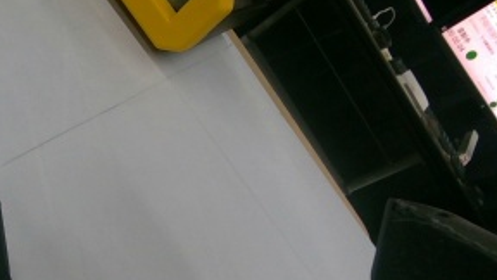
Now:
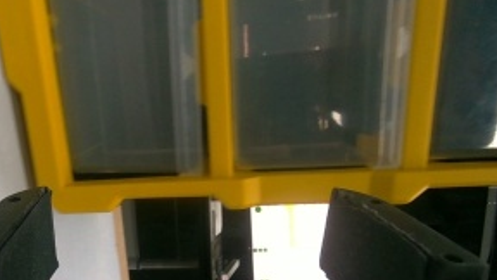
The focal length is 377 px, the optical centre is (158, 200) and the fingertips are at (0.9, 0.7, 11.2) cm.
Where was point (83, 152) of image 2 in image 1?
out of view
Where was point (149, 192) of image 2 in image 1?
out of view
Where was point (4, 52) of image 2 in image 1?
out of view
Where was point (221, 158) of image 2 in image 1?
out of view
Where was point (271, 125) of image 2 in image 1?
out of view
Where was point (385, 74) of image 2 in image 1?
out of view
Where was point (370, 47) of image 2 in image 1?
out of view
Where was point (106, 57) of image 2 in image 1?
out of view
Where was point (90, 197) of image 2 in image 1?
[199, 10]
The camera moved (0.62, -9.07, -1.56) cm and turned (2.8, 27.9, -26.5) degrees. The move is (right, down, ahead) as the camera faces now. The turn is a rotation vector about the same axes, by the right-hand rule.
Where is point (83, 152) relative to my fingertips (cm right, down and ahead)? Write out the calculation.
Same point in image 1: out of view, so can't triangulate
Depth by eye ≈ 22.2 cm
Right of the camera = (x - centre x) * depth / focal length = (83 - 158) * 22.2 / 377 = -4.4 cm
Down from the camera = (y - centre y) * depth / focal length = (152 - 200) * 22.2 / 377 = -2.8 cm
From the fingertips = (right, down, depth) - fingertips = (-4.4, -2.8, 22.2) - (0.9, 0.7, 11.2) = (-5.3, -3.5, 11.0) cm
Would closing now pinch that exact spot? no
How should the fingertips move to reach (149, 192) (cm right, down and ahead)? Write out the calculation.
Same point in image 1: out of view, so can't triangulate
Depth by eye ≈ 21.0 cm
Right of the camera = (x - centre x) * depth / focal length = (149 - 158) * 21.0 / 377 = -0.5 cm
Down from the camera = (y - centre y) * depth / focal length = (192 - 200) * 21.0 / 377 = -0.4 cm
From the fingertips = (right, down, depth) - fingertips = (-0.5, -0.4, 21.0) - (0.9, 0.7, 11.2) = (-1.4, -1.1, 9.8) cm
Would closing now pinch that exact spot? no
